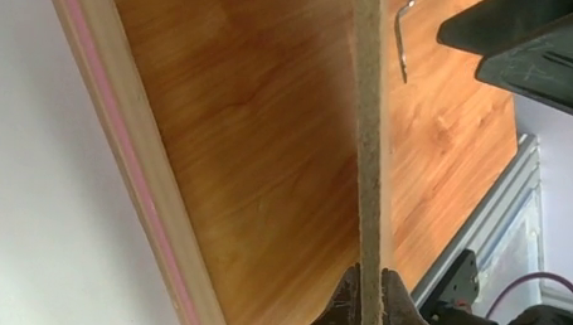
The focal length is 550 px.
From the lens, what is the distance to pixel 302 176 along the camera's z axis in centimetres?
36.4

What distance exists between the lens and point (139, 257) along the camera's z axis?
284 millimetres

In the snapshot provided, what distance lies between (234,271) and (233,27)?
5.50 inches

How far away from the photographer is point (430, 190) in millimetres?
491

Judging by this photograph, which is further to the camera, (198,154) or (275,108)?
(275,108)

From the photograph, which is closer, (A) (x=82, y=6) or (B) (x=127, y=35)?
(A) (x=82, y=6)

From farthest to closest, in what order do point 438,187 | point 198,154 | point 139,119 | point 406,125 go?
point 438,187 → point 406,125 → point 198,154 → point 139,119

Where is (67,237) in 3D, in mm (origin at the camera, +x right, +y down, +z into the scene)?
(-96, 34, 258)

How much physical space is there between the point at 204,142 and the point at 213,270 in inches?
2.90

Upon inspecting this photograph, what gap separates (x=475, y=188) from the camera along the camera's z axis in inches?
22.10

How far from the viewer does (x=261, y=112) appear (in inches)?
13.05

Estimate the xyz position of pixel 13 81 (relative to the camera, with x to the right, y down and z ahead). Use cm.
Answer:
(-10.5, -3.1, 23.6)

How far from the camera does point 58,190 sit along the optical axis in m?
0.253

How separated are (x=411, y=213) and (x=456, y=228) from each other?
9.9 centimetres

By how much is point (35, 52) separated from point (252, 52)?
115mm

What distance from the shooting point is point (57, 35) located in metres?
0.246

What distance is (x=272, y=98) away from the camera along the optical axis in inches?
13.26

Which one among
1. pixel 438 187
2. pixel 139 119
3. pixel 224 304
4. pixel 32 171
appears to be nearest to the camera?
pixel 32 171

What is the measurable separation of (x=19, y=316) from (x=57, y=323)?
1.7cm

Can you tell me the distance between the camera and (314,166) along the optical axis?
37.1 centimetres

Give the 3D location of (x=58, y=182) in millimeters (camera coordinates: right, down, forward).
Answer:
(-96, 9, 252)

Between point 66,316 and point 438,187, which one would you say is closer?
point 66,316

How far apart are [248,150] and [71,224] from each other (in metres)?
0.107
